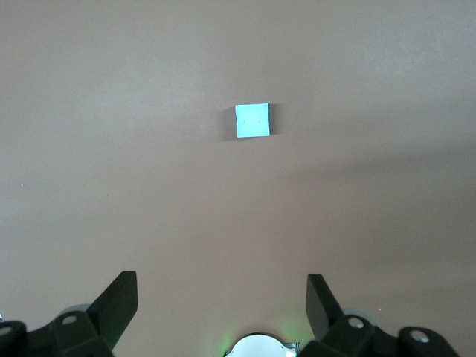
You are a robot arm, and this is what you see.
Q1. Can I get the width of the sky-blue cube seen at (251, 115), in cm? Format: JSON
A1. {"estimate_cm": 6.3}

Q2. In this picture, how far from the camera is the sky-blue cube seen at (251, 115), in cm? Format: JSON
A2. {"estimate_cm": 57.1}

